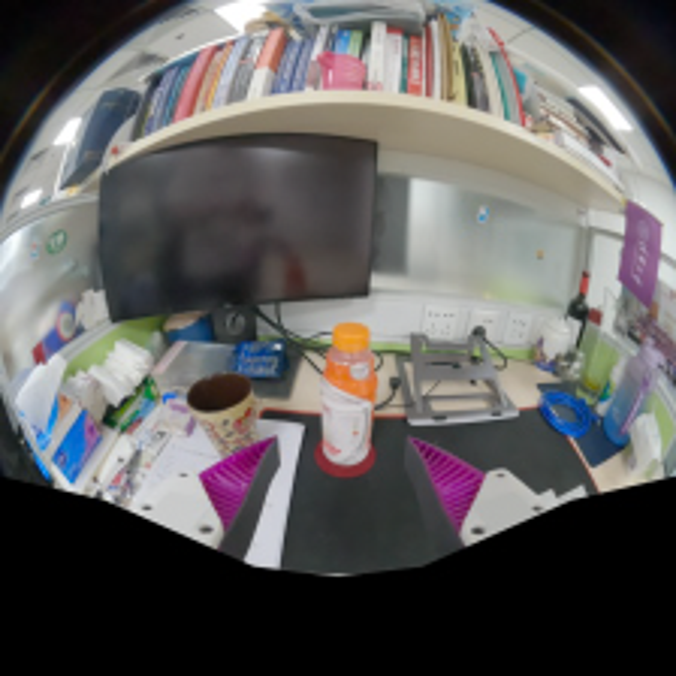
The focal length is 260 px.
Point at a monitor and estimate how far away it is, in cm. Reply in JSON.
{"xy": [206, 227], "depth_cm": 38.9}
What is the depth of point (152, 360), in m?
0.419
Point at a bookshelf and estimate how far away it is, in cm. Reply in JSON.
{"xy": [402, 122], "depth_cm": 27.7}
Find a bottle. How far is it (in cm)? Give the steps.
Pixel: (351, 381)
Endpoints: (324, 395), (375, 395)
Apparent size = 375 - 324 = 51 px
Real size ~ 5.7 cm
Distance from the camera = focal length * real size / apparent size = 260 * 5.7 / 51 = 29.1 cm
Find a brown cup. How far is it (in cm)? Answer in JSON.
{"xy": [233, 396], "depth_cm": 34.9}
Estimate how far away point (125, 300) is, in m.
0.389
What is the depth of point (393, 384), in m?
0.498
